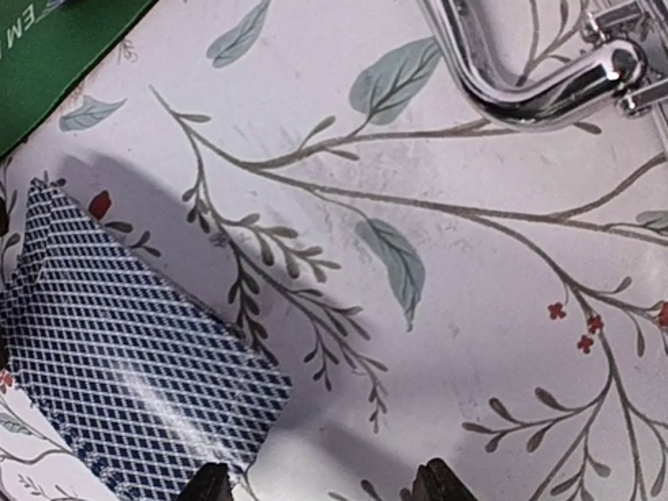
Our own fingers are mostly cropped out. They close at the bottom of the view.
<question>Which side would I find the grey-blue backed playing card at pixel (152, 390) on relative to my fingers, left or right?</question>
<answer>left</answer>
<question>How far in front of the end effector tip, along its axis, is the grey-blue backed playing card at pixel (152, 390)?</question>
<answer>1.8 cm</answer>
